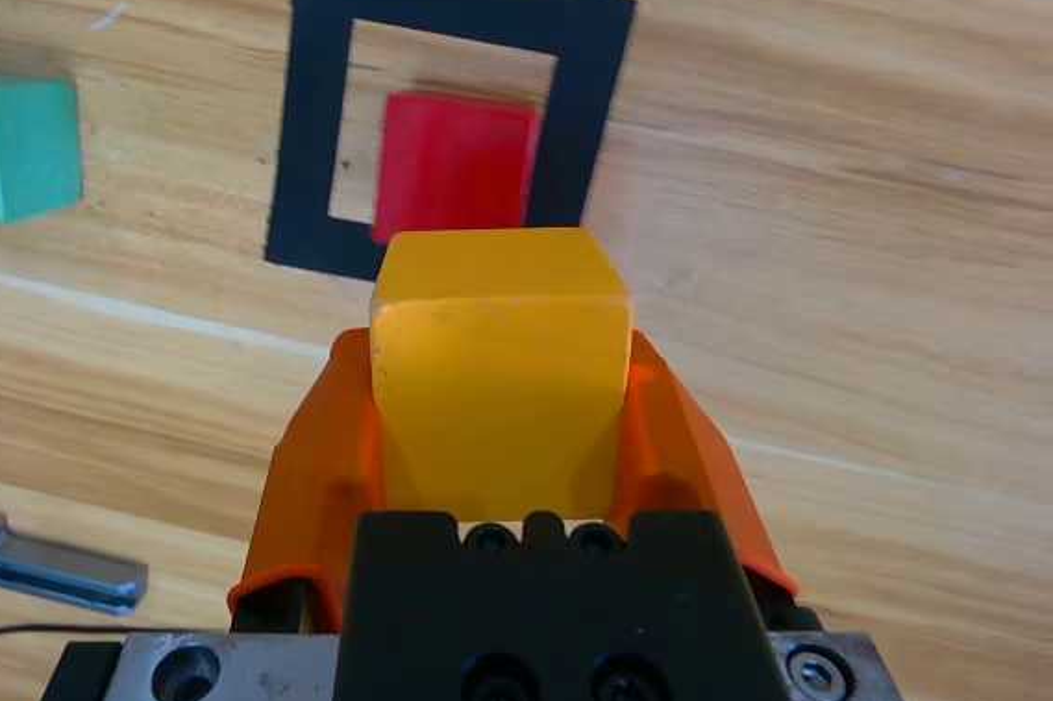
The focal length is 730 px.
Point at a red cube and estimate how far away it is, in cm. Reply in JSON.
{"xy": [452, 165], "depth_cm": 20.0}
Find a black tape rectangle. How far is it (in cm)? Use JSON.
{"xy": [308, 115], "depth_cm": 23.2}
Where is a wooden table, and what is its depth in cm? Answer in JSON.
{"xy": [830, 185], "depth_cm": 22.2}
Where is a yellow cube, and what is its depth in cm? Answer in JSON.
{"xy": [500, 374], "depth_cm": 11.6}
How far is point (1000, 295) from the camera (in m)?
0.227
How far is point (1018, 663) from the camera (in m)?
0.270
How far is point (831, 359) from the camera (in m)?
0.240
